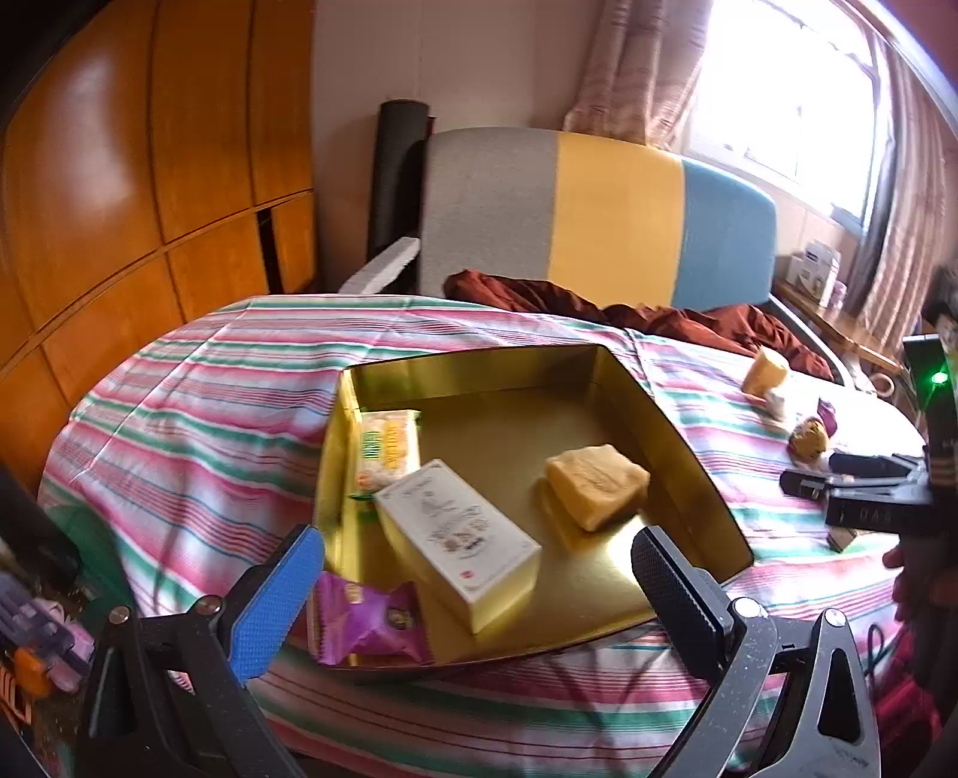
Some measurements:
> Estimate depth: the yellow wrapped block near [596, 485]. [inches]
It's 9.9 inches away.
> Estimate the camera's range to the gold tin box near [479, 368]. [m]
Depth: 0.374 meters.
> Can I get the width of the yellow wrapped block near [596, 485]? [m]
Maybe 0.063 meters.
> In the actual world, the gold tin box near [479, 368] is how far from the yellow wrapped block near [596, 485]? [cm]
Around 17.8 centimeters.
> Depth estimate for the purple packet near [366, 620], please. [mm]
I'd estimate 172 millimeters.
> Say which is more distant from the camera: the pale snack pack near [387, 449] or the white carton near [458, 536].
I'd go with the pale snack pack.
